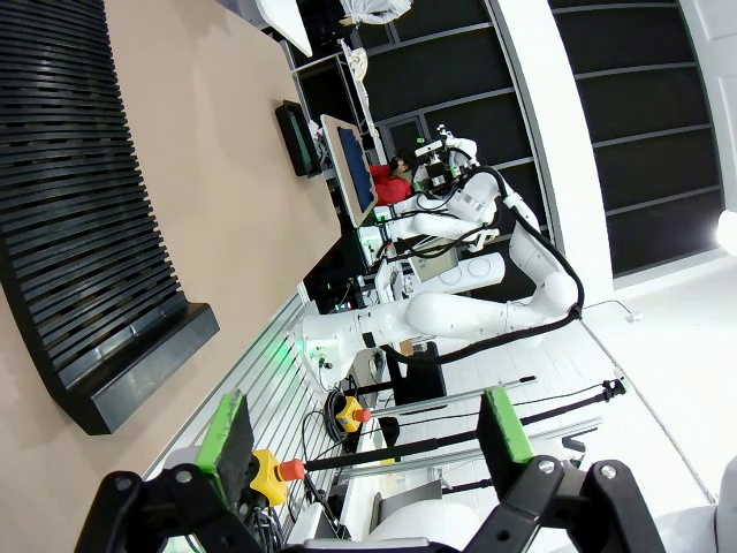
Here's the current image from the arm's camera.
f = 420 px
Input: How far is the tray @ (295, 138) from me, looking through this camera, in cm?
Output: 88
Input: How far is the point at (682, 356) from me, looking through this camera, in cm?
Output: 324
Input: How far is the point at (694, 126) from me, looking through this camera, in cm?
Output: 413
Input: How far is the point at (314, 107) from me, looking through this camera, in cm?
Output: 462
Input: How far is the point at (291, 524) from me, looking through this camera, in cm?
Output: 74
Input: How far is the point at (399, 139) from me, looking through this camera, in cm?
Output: 487
